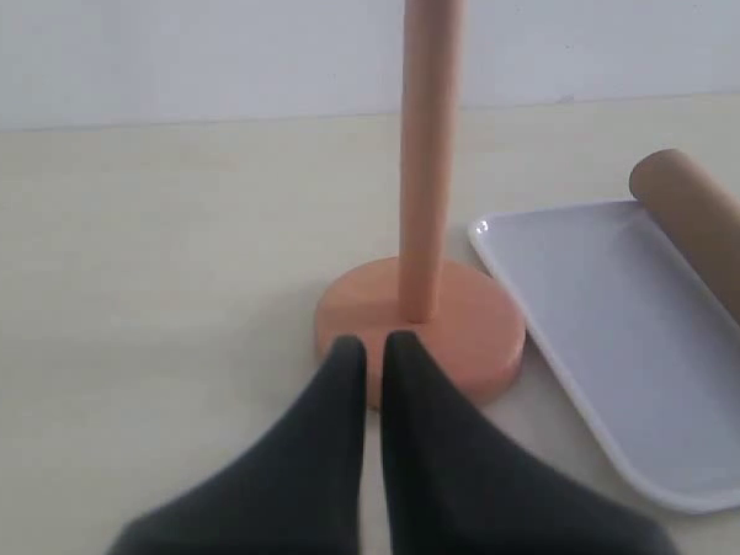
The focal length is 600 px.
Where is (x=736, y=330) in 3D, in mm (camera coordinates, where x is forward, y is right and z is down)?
(400, 239, 34)

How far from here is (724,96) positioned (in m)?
0.733

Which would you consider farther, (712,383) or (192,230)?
(192,230)

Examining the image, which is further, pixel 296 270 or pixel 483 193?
pixel 483 193

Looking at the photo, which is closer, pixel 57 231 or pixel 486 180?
pixel 57 231

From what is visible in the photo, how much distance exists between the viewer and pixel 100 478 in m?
0.312

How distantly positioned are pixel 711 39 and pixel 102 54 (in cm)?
66.2

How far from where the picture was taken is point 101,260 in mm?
456

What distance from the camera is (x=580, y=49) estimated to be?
668mm

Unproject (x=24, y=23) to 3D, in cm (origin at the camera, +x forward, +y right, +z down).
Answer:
(56.0, -32.2, -23.6)

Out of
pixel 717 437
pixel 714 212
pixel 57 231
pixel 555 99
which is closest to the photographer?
pixel 717 437

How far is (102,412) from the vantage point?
344 millimetres

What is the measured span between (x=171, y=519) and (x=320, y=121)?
0.642 metres

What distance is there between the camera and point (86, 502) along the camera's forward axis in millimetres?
302

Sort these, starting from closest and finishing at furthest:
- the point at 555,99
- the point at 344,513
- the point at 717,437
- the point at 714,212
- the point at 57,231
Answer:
the point at 344,513
the point at 717,437
the point at 714,212
the point at 57,231
the point at 555,99

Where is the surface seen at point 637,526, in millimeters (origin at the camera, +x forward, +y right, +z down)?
(57, 24, 23)

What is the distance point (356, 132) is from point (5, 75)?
1.139 feet

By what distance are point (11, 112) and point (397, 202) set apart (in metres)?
0.409

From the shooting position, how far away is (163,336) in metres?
0.393

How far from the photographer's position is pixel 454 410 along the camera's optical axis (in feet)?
0.288

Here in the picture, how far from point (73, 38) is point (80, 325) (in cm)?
32.8

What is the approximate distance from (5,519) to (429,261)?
0.242 meters

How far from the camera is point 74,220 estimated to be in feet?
1.637
